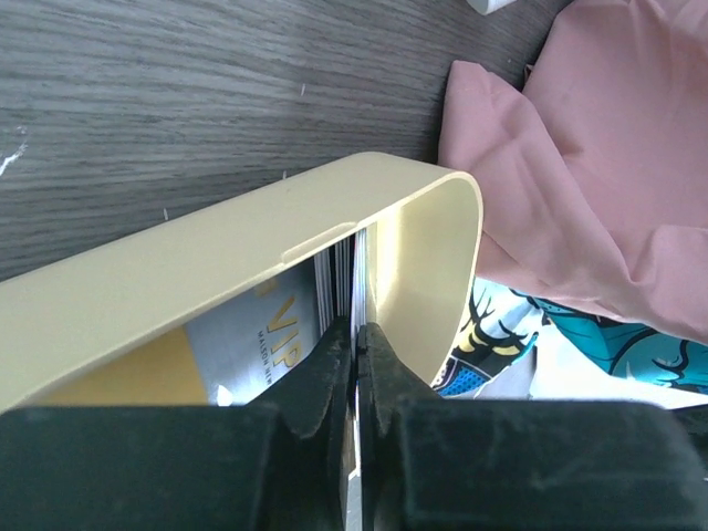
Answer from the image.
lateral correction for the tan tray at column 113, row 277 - Left 4.6 cm
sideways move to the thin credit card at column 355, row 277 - Right 0.1 cm
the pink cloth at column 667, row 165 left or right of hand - Right
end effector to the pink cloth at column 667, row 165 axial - 10.1 cm
